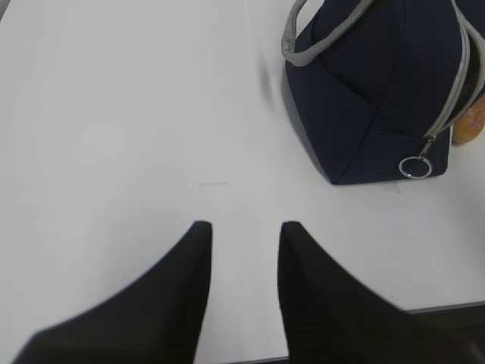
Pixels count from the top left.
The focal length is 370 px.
the grey strap handle left/right of gripper = right
the bag at (384,73) relative to gripper (centimeters; positive means right and up and forward) = (11, 4, 22)
Wrist image vertical direction from the tool axis for the grey strap handle = up
the grey strap handle forward separation from the fingertips along the gripper's axis (centimeters) = 30
